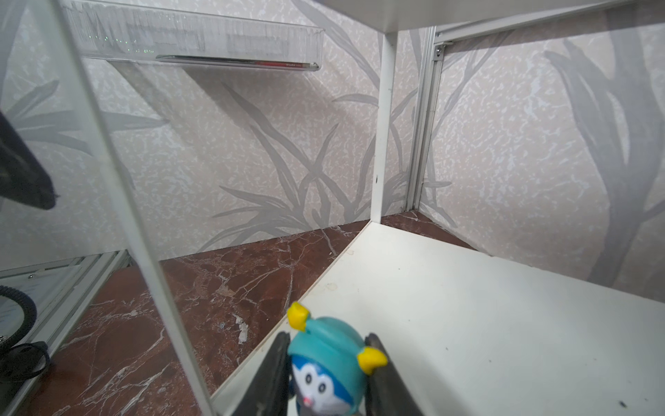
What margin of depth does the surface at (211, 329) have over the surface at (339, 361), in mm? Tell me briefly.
265 mm, approximately.
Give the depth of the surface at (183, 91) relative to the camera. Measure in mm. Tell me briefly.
Close to 443 mm.
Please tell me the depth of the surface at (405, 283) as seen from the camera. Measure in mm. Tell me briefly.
The surface at (405, 283) sits about 178 mm away.
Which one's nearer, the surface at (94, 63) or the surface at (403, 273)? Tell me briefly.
The surface at (403, 273) is in front.
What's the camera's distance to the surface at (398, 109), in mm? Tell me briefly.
Roughly 592 mm from the viewpoint.
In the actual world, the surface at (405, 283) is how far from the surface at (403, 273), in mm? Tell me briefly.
Looks like 10 mm.
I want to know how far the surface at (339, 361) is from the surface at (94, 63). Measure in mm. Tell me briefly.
They're about 573 mm apart.
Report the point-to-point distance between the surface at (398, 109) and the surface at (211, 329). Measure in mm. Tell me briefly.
approx 590 mm
